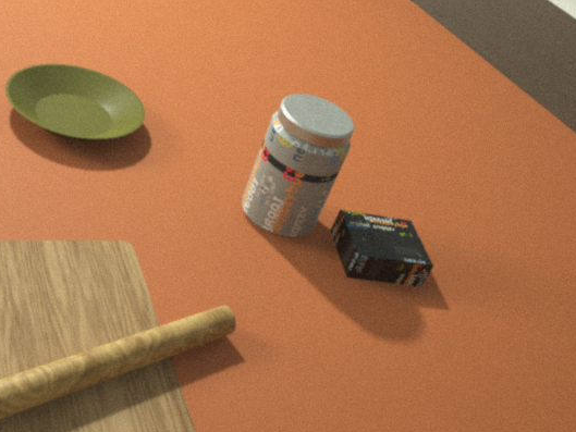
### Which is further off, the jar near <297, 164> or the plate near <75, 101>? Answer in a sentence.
The farther one is the plate.

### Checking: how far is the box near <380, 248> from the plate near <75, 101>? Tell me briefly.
Somewhere around 14.6 inches.

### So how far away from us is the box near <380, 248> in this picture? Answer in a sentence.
I'd say 30.1 inches.

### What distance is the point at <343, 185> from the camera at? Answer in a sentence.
The camera is 35.3 inches from the point at <343, 185>.

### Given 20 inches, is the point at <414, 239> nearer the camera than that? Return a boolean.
False

